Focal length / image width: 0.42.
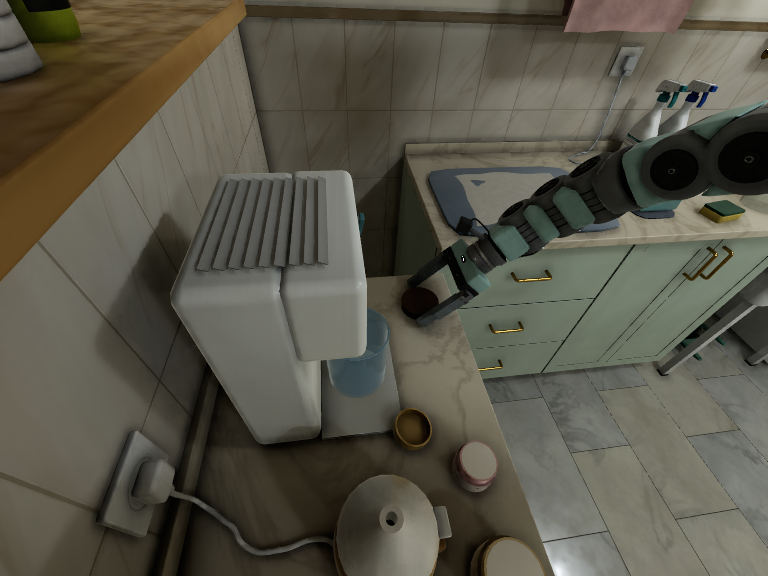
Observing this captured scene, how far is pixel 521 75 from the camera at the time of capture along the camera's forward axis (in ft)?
3.68

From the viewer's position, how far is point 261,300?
28.9 cm

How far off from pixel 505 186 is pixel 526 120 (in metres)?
0.34

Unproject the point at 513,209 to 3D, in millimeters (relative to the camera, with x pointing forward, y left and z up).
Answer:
(599, -230, 140)

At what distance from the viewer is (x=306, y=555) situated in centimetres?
42.9

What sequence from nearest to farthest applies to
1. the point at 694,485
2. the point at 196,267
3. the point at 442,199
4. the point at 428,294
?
the point at 196,267
the point at 428,294
the point at 442,199
the point at 694,485

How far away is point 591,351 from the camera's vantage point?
144.2 centimetres

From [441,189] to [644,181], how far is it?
682 mm

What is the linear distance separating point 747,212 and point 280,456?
1498 millimetres

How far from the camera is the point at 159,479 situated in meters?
0.35

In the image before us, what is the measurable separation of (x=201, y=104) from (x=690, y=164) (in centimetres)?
75.5

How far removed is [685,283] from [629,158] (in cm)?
105.5

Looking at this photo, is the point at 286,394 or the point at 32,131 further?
the point at 286,394

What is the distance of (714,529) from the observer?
1.20 m

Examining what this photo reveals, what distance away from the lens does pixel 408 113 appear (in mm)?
1160

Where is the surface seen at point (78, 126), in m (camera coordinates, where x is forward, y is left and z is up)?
(0.118, 0.107, 0.057)

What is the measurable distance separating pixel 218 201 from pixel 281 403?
0.827ft

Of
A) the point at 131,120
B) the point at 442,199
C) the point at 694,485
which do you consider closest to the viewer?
the point at 131,120

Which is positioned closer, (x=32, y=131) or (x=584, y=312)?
(x=32, y=131)

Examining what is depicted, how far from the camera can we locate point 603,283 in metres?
1.11

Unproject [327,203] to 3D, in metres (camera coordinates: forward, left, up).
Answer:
(0.380, 0.064, 0.095)

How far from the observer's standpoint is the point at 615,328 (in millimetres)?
1330
